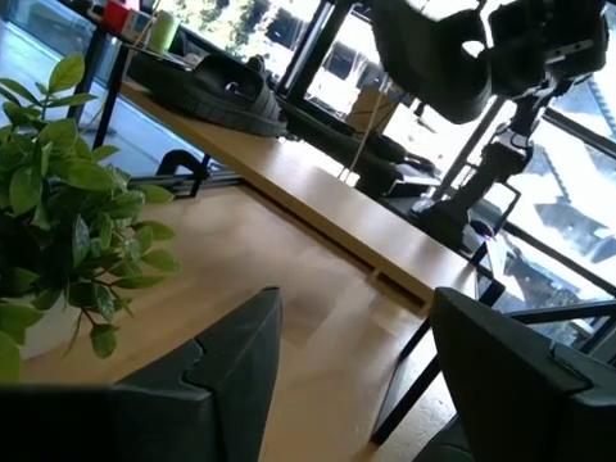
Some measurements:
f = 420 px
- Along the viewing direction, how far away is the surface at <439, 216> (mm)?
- around 732 millimetres
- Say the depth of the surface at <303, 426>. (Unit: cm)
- around 33.7 centimetres
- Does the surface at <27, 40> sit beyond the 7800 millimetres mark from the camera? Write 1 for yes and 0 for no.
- 0
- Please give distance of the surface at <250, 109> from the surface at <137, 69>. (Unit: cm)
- around 13.1 centimetres
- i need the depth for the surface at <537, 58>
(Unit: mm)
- around 485 millimetres
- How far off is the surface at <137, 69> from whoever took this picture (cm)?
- around 40.3 centimetres
